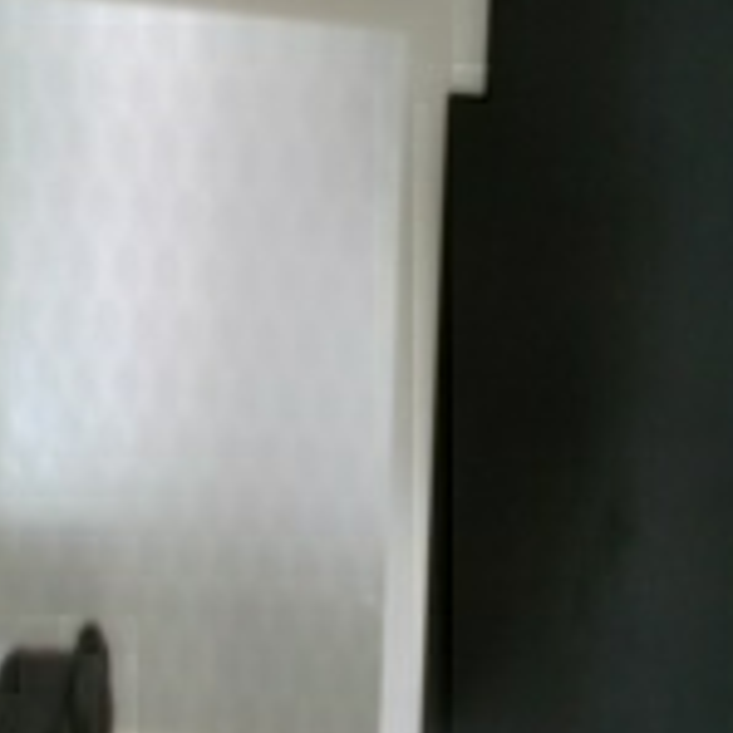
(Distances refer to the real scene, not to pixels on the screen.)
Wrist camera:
Give an estimate of the distance between point (277, 568) and point (578, 435). 53 mm.
From point (701, 61), how far is point (120, 543)? 107 mm.
please estimate depth for point (277, 568) 138 mm.
I'd like the distance from the camera to point (597, 725). 141 mm.
camera to point (76, 341) distance pls 133 mm.
What's the camera depth reading for point (651, 474)? 132 mm.
Let me know the depth of point (701, 61). 119 mm.
